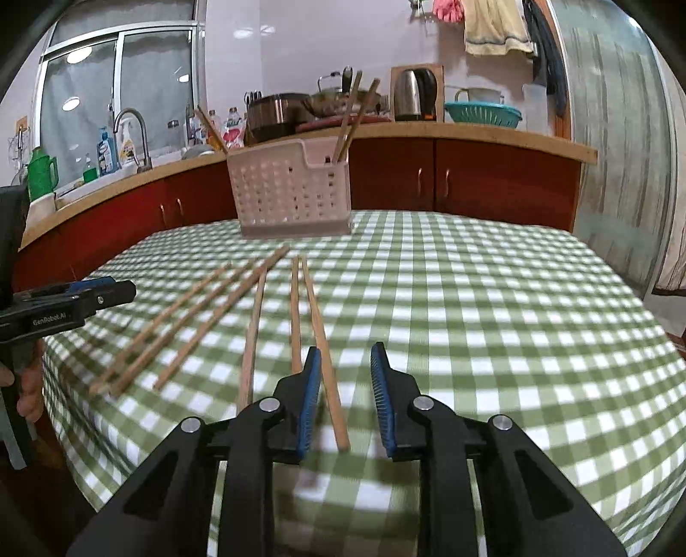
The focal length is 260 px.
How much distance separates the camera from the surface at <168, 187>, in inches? Relative to the camera, the surface at <168, 187> sits at a depth of 26 inches.
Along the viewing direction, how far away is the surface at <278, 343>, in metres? From the lens, the surface at <278, 343> is about 0.19 metres away.
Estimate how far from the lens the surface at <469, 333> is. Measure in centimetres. The surface at <469, 333> has a depth from the camera of 18 centimetres.
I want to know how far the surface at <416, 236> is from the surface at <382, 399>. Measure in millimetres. The distance from the surface at <416, 236> to the surface at <382, 399> is 304 millimetres.
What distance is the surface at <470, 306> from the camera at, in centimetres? The surface at <470, 306> has a depth from the camera of 21 centimetres.
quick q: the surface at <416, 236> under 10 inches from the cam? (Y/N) N
